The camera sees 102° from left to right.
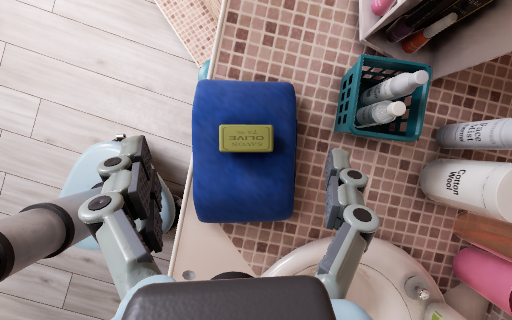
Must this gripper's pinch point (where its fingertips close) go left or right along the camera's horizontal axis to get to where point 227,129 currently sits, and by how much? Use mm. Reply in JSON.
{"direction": "left", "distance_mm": 29}

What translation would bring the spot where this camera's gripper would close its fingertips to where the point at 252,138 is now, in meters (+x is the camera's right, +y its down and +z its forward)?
(0.005, -0.030, 0.140)

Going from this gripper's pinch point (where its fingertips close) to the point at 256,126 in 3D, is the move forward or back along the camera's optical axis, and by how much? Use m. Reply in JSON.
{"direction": "forward", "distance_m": 0.139}

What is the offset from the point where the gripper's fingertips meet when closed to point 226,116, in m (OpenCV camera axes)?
(-0.034, -0.066, 0.165)

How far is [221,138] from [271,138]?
6.8cm

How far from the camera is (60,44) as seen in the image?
110.0cm

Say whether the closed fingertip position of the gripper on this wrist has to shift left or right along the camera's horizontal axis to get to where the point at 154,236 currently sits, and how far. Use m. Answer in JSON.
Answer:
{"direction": "left", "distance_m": 0.041}

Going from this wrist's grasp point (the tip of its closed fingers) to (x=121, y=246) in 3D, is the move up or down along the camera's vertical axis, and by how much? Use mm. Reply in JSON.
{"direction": "down", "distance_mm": 27}

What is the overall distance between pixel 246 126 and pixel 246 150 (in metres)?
0.033

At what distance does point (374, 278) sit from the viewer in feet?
1.344

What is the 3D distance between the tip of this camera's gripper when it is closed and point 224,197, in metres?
0.179

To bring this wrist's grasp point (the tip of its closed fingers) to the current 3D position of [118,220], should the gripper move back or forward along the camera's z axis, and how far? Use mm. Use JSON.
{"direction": "back", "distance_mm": 71}

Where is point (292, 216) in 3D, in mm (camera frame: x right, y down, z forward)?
(66, 102, 376)

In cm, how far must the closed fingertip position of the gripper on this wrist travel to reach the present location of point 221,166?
17.3

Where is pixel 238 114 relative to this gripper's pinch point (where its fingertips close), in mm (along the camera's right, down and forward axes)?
(-16, -69, 166)

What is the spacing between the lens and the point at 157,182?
139 mm

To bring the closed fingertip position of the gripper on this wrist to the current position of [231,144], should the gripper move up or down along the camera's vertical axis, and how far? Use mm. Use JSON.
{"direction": "up", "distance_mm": 22}

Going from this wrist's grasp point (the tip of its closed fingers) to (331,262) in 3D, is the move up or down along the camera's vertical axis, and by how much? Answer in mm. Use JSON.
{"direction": "down", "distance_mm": 36}

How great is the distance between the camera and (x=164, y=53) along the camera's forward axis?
1.125m

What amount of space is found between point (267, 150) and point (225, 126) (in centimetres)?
6.6
